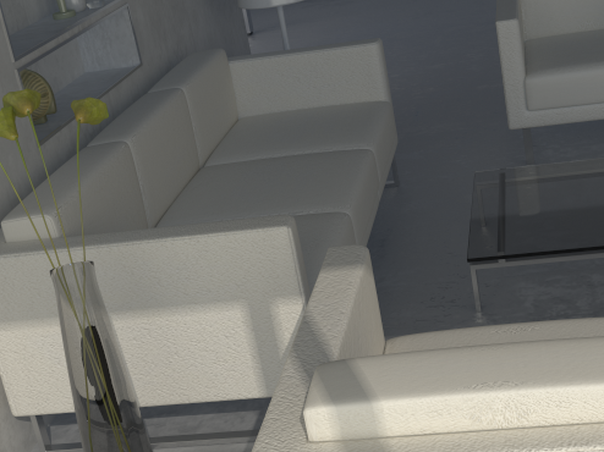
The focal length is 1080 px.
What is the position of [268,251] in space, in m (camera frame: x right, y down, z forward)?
(-0.08, 0.06, 2.49)

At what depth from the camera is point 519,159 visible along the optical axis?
434cm

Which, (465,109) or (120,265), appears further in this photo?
(465,109)

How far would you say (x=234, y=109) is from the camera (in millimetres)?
4214

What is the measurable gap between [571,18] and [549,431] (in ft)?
11.0

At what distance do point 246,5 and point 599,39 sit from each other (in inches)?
58.3

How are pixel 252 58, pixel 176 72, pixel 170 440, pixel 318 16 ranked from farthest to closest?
1. pixel 318 16
2. pixel 252 58
3. pixel 176 72
4. pixel 170 440

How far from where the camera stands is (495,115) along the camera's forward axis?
16.2 feet

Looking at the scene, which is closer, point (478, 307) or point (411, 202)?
point (478, 307)

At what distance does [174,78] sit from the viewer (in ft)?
12.5

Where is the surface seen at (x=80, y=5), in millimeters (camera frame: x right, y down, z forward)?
(-747, -746, 3686)

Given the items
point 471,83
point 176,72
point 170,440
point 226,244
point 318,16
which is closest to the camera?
point 226,244

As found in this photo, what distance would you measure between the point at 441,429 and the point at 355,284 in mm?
579

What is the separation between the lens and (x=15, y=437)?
2.87 metres

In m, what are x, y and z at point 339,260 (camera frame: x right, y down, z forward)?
(0.08, 0.07, 2.23)

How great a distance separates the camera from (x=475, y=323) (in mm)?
3128

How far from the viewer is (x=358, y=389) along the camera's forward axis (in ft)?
5.31

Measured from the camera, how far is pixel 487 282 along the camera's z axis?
3.35m

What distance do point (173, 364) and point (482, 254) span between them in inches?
38.1

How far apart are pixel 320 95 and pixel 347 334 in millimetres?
2336

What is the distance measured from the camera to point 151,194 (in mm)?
3282

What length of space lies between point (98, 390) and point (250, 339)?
0.42m

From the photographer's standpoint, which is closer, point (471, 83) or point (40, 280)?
point (40, 280)
